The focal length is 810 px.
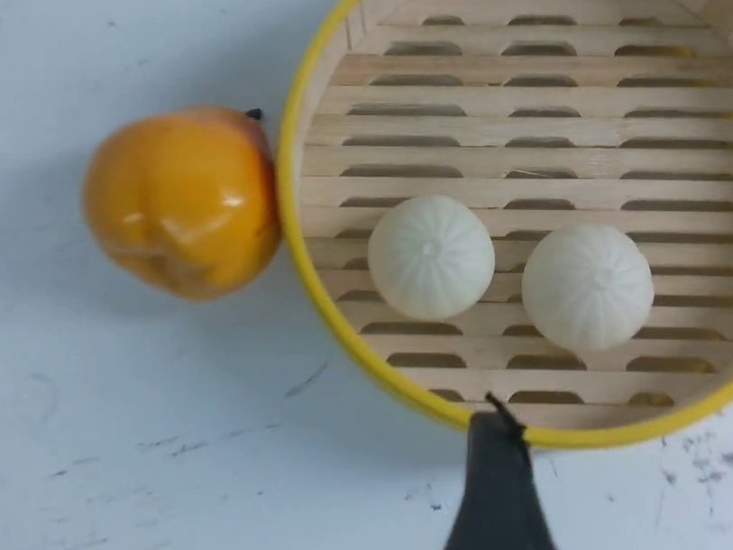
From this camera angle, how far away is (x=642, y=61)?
13.89 inches

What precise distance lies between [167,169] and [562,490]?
0.216 meters

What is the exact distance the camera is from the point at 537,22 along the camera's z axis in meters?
0.359

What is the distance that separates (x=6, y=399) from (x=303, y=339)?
138 millimetres

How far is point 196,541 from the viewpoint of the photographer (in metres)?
0.364

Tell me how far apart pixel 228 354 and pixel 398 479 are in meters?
0.096

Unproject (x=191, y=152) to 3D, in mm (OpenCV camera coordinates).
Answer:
(-66, -46, 310)

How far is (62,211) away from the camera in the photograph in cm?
39.0

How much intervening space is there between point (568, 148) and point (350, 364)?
0.448 feet

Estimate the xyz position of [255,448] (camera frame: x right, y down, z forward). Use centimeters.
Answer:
(-5.0, 7.8, 36.9)

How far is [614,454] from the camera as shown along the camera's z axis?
1.179 ft

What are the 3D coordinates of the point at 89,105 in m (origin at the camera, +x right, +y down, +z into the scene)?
(-0.134, -0.082, 0.396)

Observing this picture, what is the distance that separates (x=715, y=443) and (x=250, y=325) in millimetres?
215

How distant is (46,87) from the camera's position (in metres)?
0.399

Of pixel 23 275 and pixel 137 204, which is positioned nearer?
pixel 137 204

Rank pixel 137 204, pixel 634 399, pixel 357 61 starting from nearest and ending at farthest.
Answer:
pixel 137 204 → pixel 634 399 → pixel 357 61

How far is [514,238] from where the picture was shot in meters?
0.347

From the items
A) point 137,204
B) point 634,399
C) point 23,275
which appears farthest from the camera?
point 23,275

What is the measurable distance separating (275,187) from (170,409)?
0.118 metres

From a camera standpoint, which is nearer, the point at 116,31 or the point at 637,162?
the point at 637,162

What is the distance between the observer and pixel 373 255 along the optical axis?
1.045ft

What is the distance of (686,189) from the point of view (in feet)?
1.136

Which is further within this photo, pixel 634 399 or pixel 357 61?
pixel 357 61
